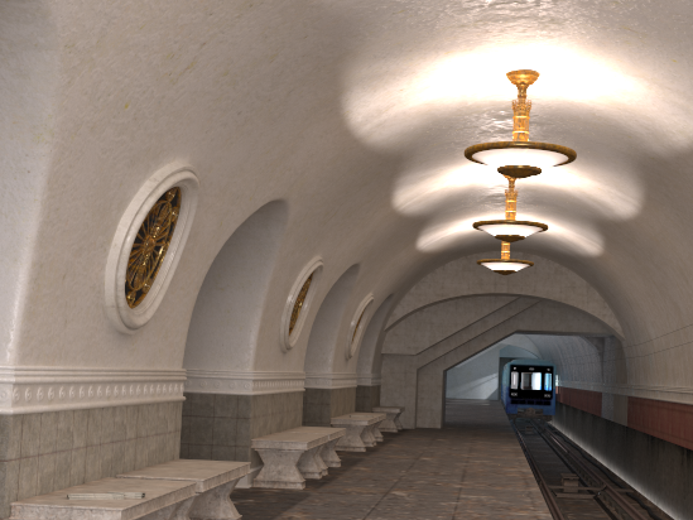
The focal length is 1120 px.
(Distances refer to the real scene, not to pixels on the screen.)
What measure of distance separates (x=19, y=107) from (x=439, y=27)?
3.82 metres

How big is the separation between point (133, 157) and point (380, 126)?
432 centimetres

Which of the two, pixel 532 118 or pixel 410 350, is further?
pixel 410 350

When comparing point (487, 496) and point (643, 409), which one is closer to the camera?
point (487, 496)

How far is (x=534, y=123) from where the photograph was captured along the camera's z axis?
12.0 metres

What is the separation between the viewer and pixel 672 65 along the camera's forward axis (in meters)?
8.76

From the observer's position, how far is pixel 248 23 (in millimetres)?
6847

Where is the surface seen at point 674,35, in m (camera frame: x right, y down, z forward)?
(2.42, -1.65, 8.14)

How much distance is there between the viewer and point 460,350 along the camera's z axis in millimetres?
26587

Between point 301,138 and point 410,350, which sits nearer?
point 301,138

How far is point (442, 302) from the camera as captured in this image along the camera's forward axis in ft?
82.2

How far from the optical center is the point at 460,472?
1458 centimetres

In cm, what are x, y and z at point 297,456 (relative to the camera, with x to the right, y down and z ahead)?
(-52, 209, 1193)

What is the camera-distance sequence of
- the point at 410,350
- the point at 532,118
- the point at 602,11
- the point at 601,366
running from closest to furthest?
1. the point at 602,11
2. the point at 532,118
3. the point at 410,350
4. the point at 601,366

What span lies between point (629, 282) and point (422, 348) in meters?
6.78

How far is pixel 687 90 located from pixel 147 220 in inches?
181

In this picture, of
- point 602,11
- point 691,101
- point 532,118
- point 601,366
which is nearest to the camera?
point 602,11

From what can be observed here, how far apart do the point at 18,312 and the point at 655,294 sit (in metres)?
13.6

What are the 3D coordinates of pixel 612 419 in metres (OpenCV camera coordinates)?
(6.59, 3.95, 27.28)

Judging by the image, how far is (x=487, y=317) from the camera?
25.8 metres

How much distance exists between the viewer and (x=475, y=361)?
2426 inches

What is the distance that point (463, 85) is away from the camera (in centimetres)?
1033

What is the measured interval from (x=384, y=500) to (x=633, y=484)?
1419 cm
